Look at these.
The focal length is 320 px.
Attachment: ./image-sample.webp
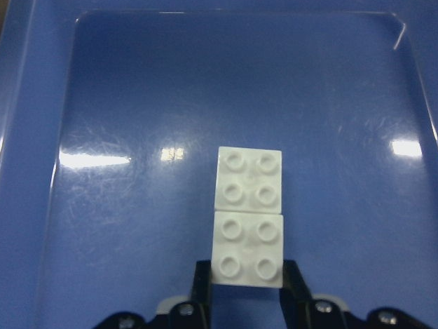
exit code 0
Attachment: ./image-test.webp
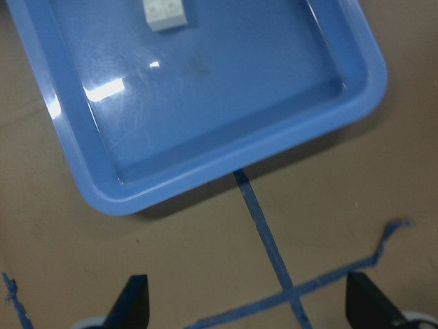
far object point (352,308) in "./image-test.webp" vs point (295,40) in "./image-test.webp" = Point (295,40) in "./image-test.webp"
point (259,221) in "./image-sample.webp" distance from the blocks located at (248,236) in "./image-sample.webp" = 8 mm
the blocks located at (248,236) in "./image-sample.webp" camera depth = 145 mm
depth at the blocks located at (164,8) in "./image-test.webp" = 275 mm
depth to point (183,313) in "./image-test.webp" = 293 mm
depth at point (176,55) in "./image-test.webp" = 295 mm
